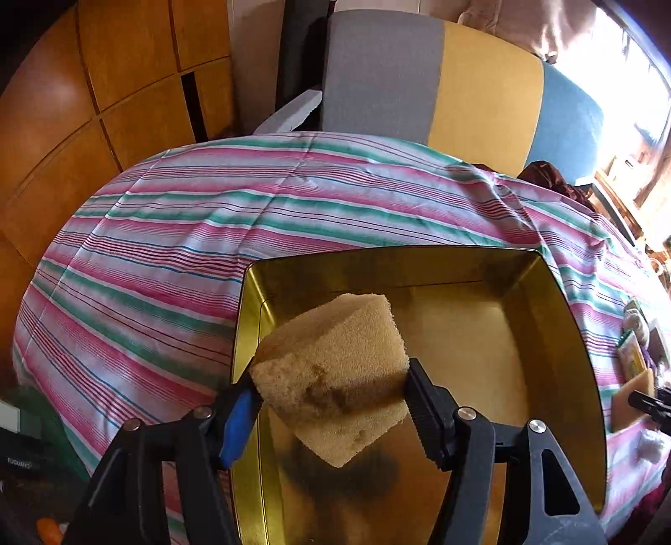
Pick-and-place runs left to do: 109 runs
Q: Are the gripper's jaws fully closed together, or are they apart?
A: Open, jaws apart
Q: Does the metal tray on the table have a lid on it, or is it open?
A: Open, no lid
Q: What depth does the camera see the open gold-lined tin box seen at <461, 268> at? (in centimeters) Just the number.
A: 21.6
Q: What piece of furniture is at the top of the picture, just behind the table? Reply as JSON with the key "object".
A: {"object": "chair"}
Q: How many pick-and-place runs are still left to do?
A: There are 109 runs left to do.
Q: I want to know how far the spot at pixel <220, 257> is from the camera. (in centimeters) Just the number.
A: 25.1
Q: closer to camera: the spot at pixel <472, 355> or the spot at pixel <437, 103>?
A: spot at pixel <472, 355>
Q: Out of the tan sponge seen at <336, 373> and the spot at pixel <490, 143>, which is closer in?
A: tan sponge seen at <336, 373>
